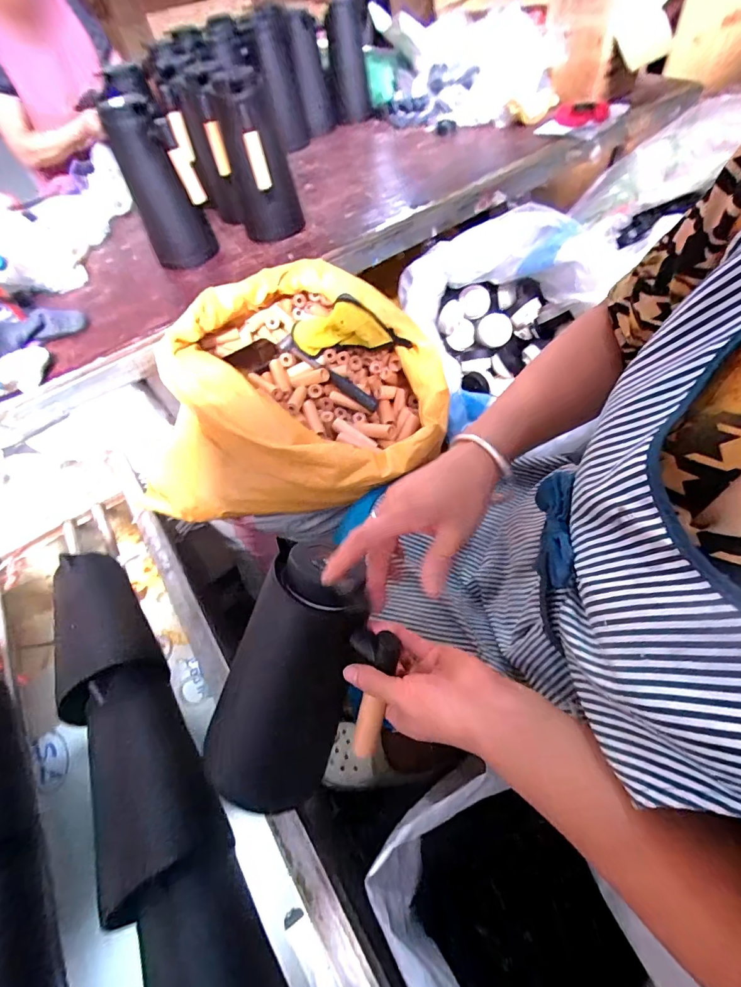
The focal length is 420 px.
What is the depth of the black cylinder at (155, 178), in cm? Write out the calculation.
Opposite edges: (109, 68), (196, 268)
True size: about 39.8 cm
Size in pixels = sqrt((196 - 109)^2 + (268 - 68)^2) = 218 px
Distance = focal length * true size / size in pixels = 420 * 39.8 / 218 = 76.7 cm
